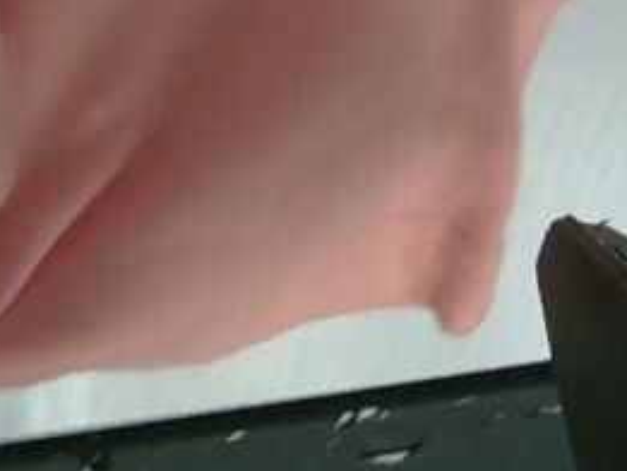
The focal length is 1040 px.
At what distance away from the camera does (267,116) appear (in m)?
0.161

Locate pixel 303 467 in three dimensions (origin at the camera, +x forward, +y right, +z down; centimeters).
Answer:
(23.4, -0.2, 5.0)

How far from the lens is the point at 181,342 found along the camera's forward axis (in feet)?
0.628

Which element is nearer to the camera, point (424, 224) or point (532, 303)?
point (424, 224)

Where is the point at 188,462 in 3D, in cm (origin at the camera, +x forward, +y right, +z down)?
(22.0, -2.6, 4.6)

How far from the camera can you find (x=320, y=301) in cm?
20.0

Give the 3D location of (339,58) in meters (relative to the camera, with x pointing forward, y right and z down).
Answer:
(0.158, 0.004, -0.027)

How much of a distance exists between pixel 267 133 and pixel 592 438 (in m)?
0.065

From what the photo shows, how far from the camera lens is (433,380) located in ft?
0.756

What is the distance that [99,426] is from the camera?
0.674 feet

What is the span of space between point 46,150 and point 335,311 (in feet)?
0.236

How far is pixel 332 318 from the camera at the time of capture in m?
0.206

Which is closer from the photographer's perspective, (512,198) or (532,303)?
(512,198)

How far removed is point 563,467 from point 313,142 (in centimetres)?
14.0

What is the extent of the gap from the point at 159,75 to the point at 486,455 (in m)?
0.141

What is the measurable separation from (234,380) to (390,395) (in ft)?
0.126

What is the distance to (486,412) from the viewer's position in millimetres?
242

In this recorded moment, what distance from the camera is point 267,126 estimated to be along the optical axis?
16.2cm

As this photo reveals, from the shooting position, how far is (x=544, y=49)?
6.94 inches

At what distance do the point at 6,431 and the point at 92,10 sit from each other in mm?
93
